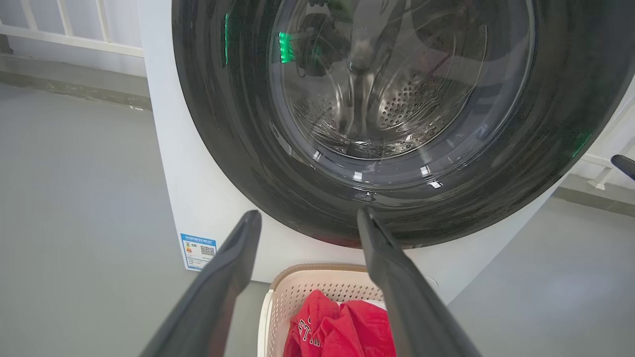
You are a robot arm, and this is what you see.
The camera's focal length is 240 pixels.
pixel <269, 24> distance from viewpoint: 24cm
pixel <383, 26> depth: 26cm
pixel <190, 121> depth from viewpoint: 30cm
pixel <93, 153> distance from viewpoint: 67cm
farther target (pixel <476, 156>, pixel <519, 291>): pixel <519, 291>
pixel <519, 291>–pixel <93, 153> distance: 123cm
